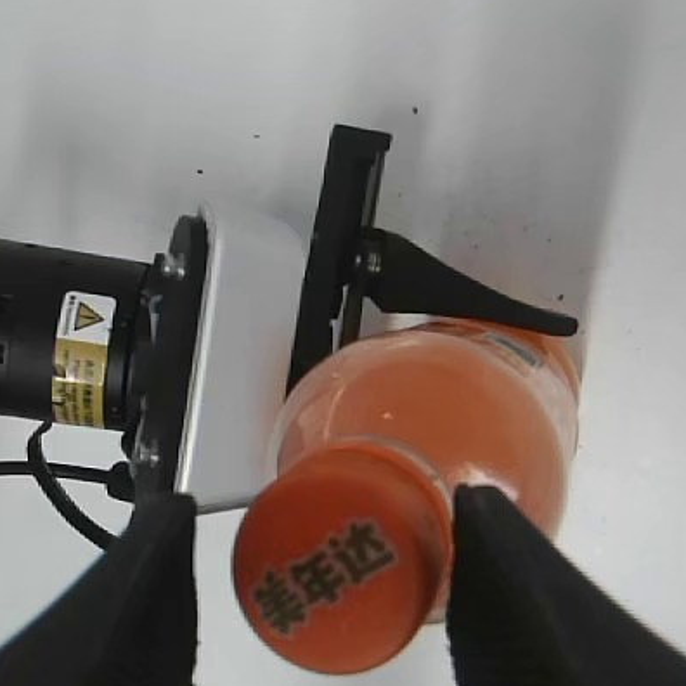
how far is the cap at column 321, row 588 away from the gripper tips
A rough figure will do.

Approx. 9 millimeters

